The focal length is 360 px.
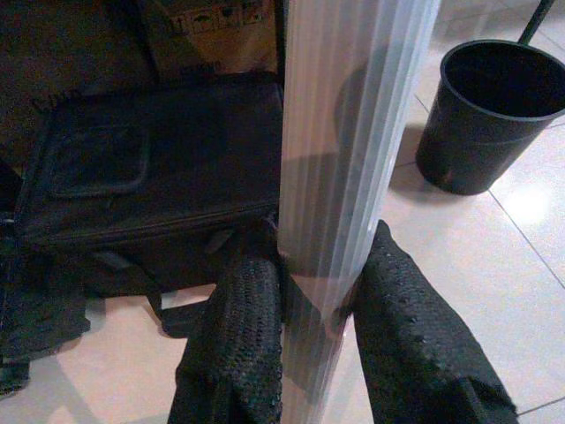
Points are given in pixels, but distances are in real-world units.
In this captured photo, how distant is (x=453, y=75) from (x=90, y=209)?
810 millimetres

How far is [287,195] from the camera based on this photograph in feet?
0.229

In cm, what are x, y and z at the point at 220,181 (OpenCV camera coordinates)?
(-10.9, -4.8, 61.6)

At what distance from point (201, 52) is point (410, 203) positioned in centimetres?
60.7

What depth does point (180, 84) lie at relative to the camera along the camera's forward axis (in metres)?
0.767

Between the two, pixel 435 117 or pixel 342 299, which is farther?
pixel 435 117

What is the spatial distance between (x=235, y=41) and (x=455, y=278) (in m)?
0.720

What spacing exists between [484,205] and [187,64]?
783mm

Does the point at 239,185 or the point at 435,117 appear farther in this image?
the point at 435,117

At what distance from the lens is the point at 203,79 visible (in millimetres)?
773

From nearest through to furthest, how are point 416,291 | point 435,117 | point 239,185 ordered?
point 416,291
point 239,185
point 435,117

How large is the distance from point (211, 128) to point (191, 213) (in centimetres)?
19.4

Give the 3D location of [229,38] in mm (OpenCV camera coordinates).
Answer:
(-123, -383, 802)

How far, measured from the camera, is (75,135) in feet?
2.289

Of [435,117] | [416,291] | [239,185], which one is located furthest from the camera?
[435,117]

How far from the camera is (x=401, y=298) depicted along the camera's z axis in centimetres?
6.6

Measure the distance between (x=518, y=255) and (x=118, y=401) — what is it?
34.80 inches

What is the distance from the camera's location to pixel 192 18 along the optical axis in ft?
2.428

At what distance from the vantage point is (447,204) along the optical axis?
34.56 inches

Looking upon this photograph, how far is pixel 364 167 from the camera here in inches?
2.43

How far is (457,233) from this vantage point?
0.835 metres

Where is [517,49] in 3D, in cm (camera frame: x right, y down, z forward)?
(51.5, -35.1, 78.5)

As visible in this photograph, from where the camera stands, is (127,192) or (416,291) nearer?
(416,291)
